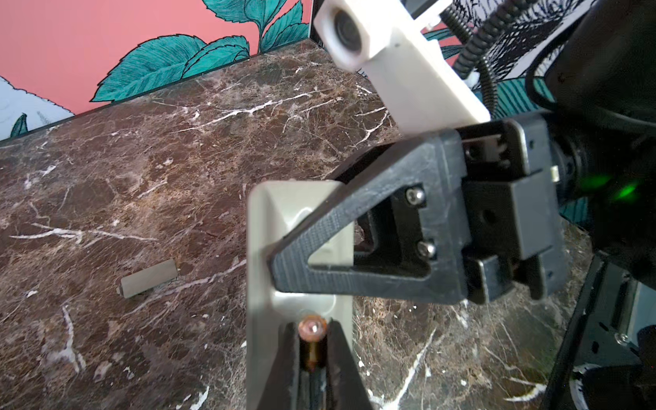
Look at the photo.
- What is the depth value of the slim dark battery at x=312, y=329?
- 0.090 metres
- Looking at this photo, what's the depth of the remote control at x=264, y=240?
- 0.106 metres
- Would the small flat grey cover plate at x=148, y=278 be farther from the viewpoint than the spot at pixel x=279, y=373? (Y/N)
- Y
- What's the 3D distance the spot at pixel x=488, y=383 to the slim dark battery at x=312, y=329?
- 0.326 metres
- Checking: how far is the spot at pixel x=394, y=36 from my camera right now?
- 0.112 metres
- Who's farther from the camera here, the spot at pixel x=194, y=150 or the spot at pixel x=596, y=400?
- the spot at pixel x=194, y=150
